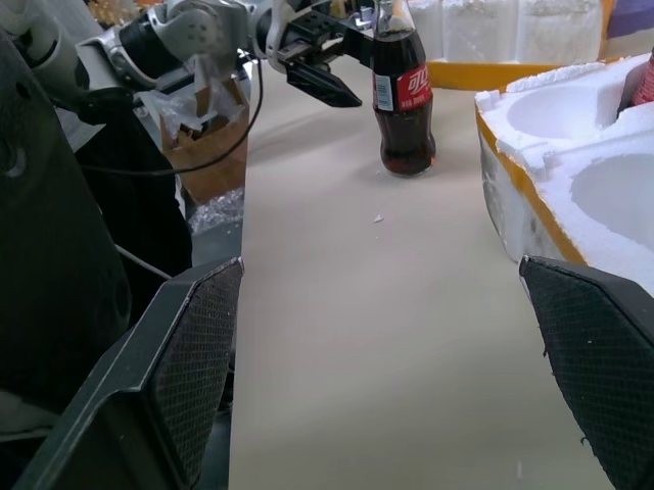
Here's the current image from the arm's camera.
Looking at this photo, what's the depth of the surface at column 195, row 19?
0.391 m
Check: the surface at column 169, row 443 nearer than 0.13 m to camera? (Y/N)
Y
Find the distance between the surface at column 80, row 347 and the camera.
0.268 m
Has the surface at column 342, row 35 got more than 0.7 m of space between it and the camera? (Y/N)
N
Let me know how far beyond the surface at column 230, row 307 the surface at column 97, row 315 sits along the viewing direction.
0.200 m
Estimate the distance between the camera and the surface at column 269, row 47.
0.404 m
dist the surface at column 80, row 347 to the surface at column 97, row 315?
0.027 m
